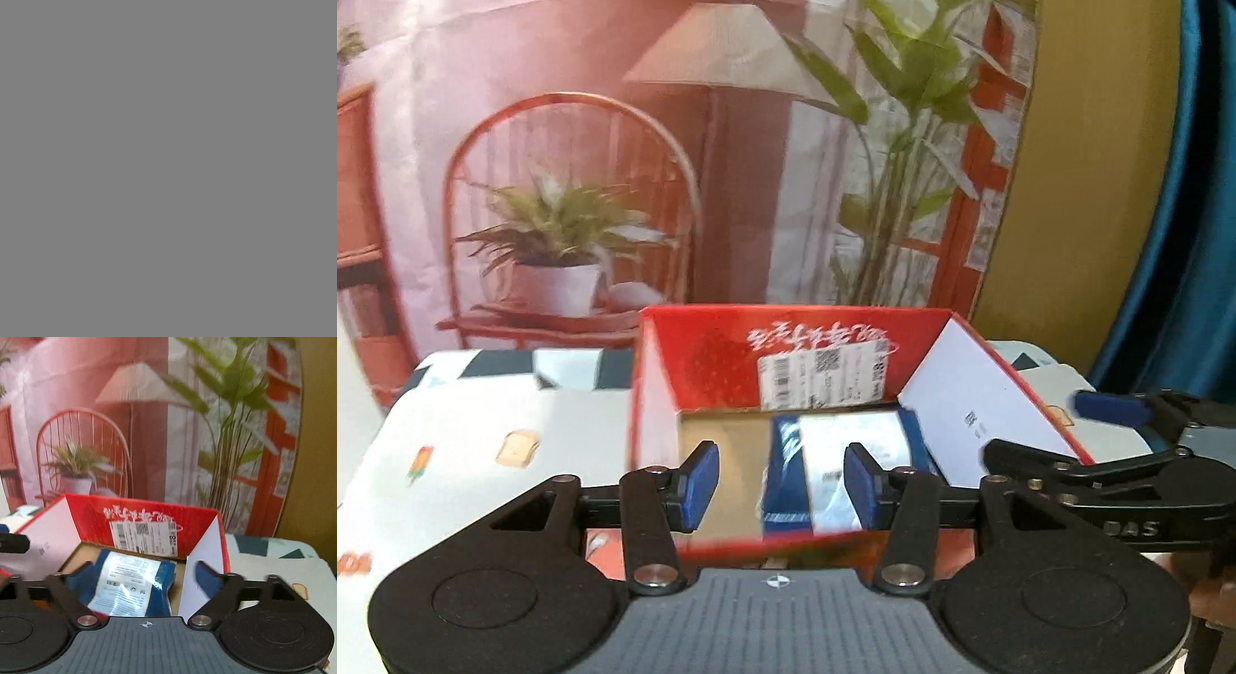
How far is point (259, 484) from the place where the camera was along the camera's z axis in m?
0.55

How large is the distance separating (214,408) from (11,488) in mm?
994

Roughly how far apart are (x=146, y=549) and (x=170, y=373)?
47.1cm

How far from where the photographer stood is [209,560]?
268 millimetres

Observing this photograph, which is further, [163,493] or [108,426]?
[163,493]

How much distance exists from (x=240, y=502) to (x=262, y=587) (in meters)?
0.54

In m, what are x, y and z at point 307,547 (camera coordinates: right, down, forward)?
(0.417, 0.112, 0.457)

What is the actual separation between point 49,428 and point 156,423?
0.42 m

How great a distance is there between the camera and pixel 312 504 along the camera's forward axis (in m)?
0.48

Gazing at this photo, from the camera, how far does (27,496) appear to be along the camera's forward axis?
75.9 centimetres

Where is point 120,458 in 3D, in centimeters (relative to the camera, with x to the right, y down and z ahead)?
(-15.3, -15.4, 60.2)

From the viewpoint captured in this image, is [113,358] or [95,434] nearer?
[113,358]

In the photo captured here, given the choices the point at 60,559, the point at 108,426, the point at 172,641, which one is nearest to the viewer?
the point at 172,641

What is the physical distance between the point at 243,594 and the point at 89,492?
0.69 m

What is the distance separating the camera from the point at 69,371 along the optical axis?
18.99 inches

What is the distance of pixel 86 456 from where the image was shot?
61.6cm

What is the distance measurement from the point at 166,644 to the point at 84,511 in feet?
1.21

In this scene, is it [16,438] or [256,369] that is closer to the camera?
[256,369]

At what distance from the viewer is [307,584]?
324 millimetres

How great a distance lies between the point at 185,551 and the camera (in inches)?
14.50

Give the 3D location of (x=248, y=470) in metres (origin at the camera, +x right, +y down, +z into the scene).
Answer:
(0.241, -0.105, 0.539)

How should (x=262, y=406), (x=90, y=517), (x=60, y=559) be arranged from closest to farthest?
(x=60, y=559), (x=90, y=517), (x=262, y=406)

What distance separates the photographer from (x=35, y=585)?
68 mm
